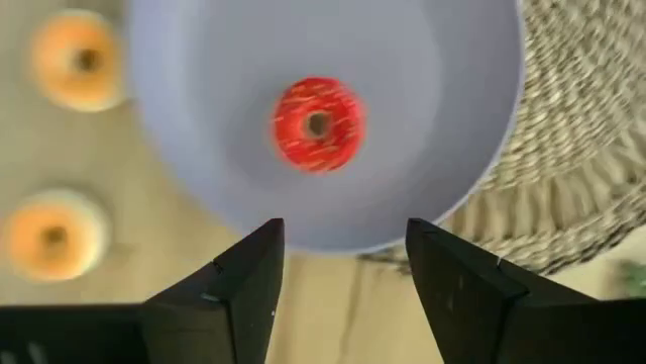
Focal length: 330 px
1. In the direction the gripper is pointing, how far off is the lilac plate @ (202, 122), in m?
~0.078 meters
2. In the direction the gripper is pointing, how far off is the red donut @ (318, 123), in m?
~0.071 meters
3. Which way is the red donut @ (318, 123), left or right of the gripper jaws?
Left
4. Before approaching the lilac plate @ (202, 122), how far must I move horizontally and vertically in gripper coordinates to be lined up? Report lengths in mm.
Left 74 millimeters; up 23 millimeters
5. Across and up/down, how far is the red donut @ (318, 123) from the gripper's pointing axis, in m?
Left 0.012 meters; up 0.024 meters
